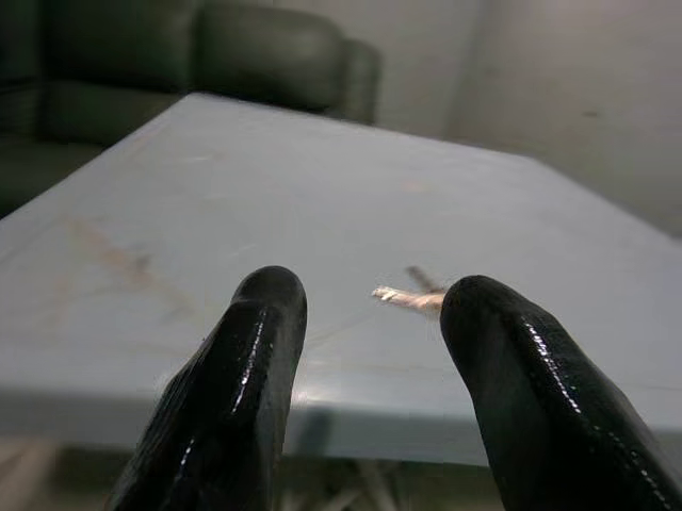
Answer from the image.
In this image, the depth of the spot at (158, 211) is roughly 39.0 cm.
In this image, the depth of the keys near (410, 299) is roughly 33.6 cm.
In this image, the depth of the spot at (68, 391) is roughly 20.0 cm.
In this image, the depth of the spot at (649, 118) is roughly 86.0 cm.
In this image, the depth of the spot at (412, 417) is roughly 22.7 cm.
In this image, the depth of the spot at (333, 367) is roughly 25.2 cm.
